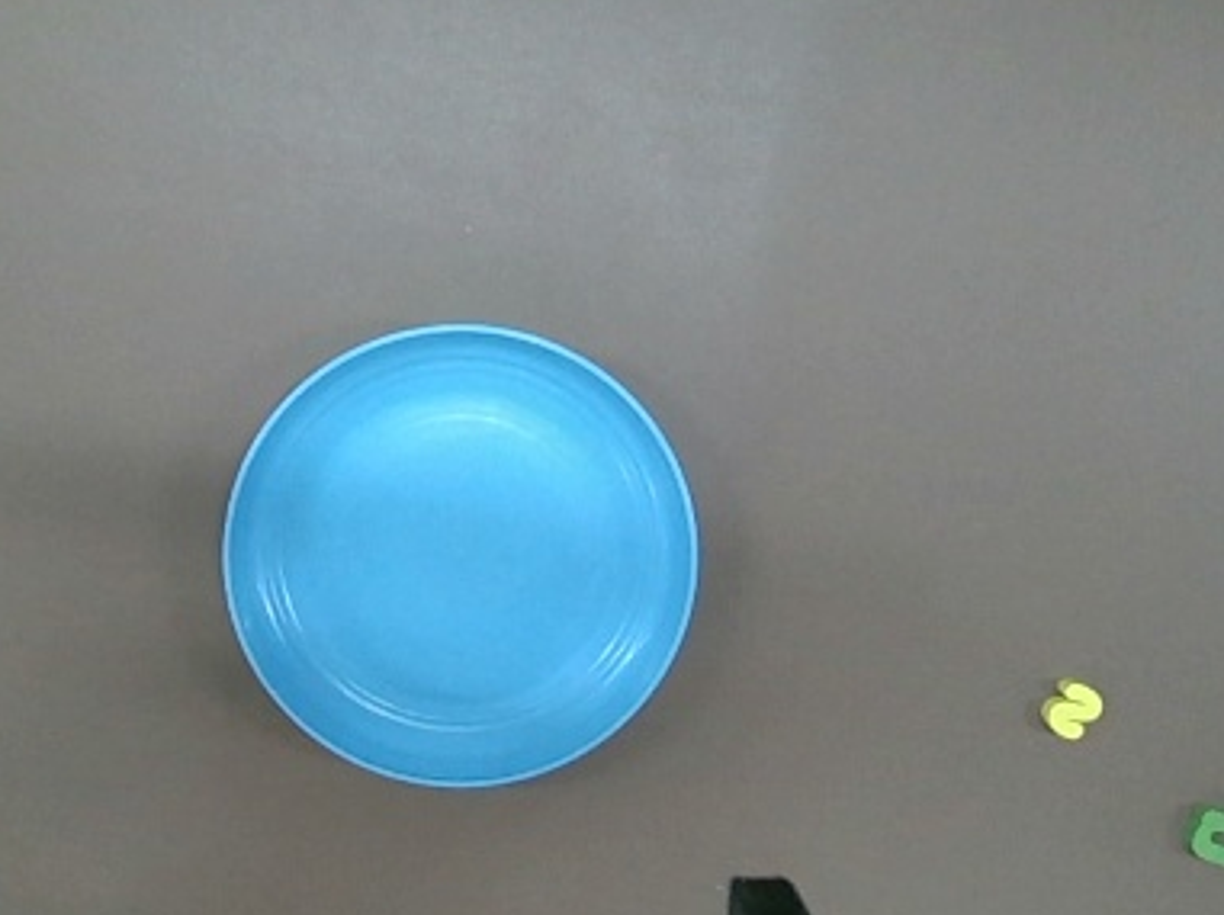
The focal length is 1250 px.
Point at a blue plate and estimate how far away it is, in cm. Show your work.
Pixel: (457, 515)
Endpoints: (226, 555), (695, 555)
Span in the image = 695 − 226 = 469 px
True span ≈ 19.6 cm
Depth = focal length × true span ÷ span in the image = 1250 × 19.6 ÷ 469 = 52.2 cm
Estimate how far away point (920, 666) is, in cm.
55.1
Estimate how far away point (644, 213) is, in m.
0.52
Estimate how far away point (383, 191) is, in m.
0.52
